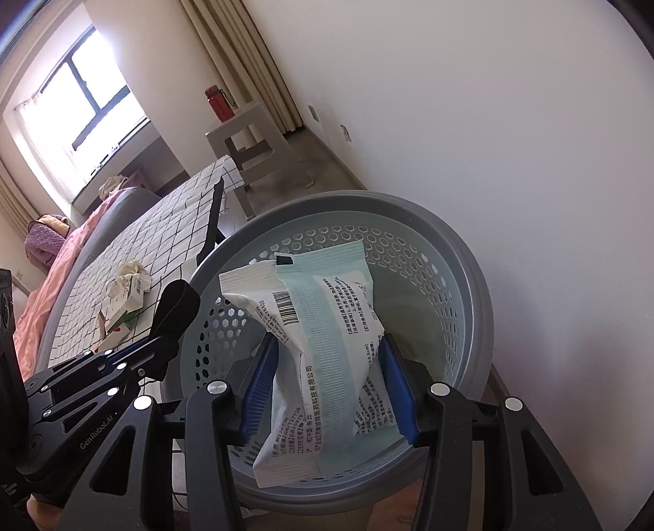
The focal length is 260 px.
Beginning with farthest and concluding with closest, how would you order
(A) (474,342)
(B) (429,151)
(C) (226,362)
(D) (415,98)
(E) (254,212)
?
(E) (254,212) → (B) (429,151) → (D) (415,98) → (C) (226,362) → (A) (474,342)

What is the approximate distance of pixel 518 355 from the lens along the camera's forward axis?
308 mm

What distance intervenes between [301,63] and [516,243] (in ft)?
3.273

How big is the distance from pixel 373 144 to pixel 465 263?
1.759ft

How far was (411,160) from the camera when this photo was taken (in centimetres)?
43.6

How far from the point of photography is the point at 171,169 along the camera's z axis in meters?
2.144

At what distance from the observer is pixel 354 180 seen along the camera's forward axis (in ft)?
3.460

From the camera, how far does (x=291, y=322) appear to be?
9.9cm

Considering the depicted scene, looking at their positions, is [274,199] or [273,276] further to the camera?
[274,199]

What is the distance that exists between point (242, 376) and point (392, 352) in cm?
5.8

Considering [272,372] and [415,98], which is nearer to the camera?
[272,372]

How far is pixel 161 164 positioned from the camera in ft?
6.788

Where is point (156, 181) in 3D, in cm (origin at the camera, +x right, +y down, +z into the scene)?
(-177.0, -88.6, 217.3)

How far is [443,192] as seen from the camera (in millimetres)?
376

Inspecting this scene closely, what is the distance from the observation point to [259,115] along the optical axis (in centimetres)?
93.4

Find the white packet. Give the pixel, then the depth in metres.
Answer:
[324,350], 0.096 metres

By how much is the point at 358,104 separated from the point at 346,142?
12.58 inches

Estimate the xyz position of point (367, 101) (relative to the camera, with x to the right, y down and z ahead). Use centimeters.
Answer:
(8.5, -35.3, 47.2)
